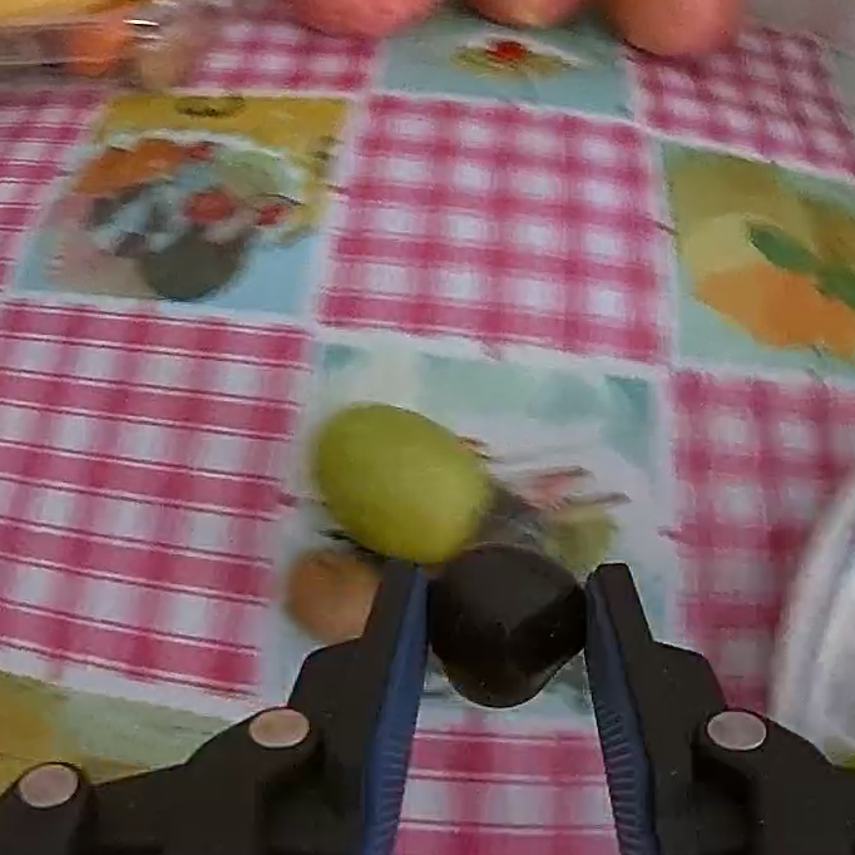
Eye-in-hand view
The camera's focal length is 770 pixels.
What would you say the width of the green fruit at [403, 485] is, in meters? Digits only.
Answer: 0.050
